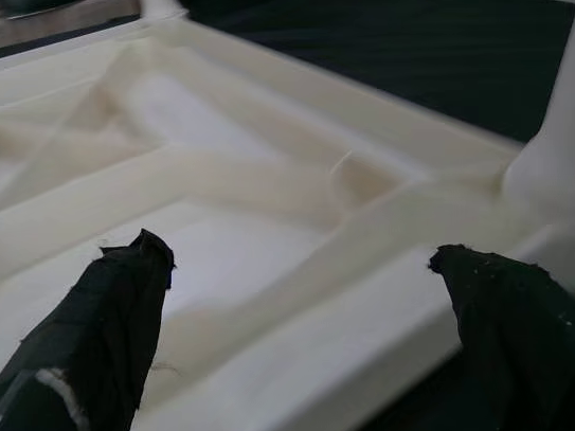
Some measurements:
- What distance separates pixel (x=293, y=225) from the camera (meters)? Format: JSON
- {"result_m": 0.192}
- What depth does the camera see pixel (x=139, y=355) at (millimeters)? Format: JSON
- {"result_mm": 80}
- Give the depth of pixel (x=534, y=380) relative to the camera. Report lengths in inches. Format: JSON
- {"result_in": 2.7}
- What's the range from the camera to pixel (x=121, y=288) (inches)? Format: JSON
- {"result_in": 3.0}
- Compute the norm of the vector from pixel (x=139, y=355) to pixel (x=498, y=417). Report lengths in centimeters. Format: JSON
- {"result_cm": 6.6}
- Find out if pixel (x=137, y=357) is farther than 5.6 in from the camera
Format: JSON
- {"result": false}
